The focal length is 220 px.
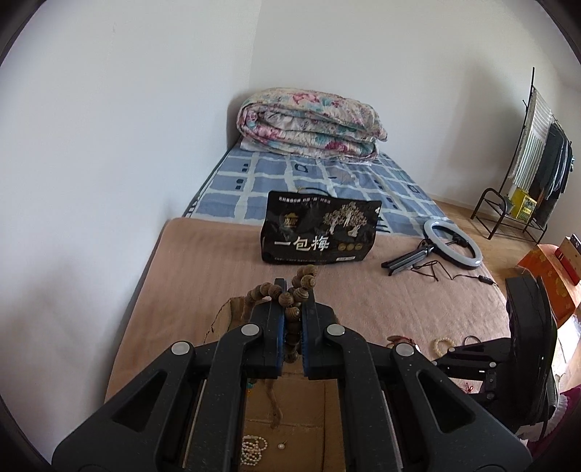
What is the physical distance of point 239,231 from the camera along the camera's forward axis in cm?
50.3

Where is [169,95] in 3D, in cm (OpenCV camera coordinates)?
(-26.3, -28.8, 36.5)

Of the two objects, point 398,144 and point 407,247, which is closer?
point 407,247

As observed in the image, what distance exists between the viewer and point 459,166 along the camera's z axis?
60.65 inches

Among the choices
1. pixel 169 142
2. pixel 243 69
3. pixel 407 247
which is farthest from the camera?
pixel 243 69

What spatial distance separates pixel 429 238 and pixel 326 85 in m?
1.160

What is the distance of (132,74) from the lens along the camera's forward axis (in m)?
0.222

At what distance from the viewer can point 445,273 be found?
0.497 meters

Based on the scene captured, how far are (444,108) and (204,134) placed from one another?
1725 millimetres

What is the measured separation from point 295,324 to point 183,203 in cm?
57.4

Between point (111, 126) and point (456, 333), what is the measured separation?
73.2cm

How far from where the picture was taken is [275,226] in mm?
404

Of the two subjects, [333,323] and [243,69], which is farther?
[243,69]

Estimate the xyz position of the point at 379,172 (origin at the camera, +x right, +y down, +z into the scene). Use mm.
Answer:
(457, -297, 1075)

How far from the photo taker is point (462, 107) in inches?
48.10

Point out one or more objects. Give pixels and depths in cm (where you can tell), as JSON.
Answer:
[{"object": "folded floral quilt", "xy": [308, 123], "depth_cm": 95.2}, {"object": "long brown wooden bead necklace", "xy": [301, 283]}, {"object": "tripod", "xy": [454, 245]}]

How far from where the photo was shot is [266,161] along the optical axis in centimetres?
92.4

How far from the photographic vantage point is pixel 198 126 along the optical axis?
58.6cm
